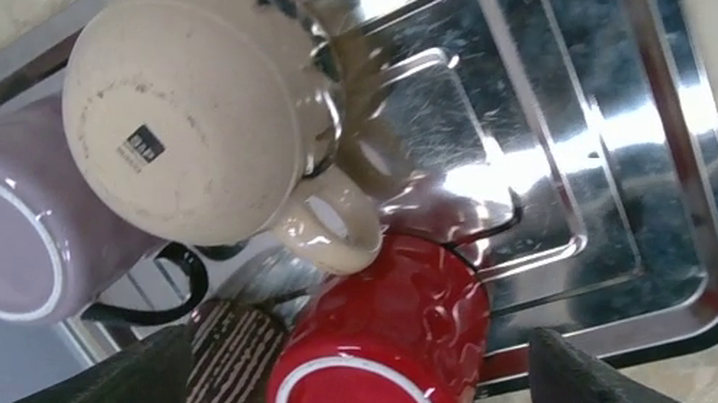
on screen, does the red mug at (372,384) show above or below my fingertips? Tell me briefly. The red mug at (372,384) appears below the fingertips in the frame.
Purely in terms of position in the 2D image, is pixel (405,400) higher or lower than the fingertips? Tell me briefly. In the 2D image, pixel (405,400) appears lower than the fingertips.
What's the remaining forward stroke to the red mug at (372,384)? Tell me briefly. 3.6 centimetres along the approach axis.
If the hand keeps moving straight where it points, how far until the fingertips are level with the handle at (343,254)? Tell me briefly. Something like 7.8 centimetres.
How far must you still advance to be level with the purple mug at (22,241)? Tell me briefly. Approximately 7.9 centimetres.
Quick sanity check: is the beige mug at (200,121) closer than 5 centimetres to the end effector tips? No.
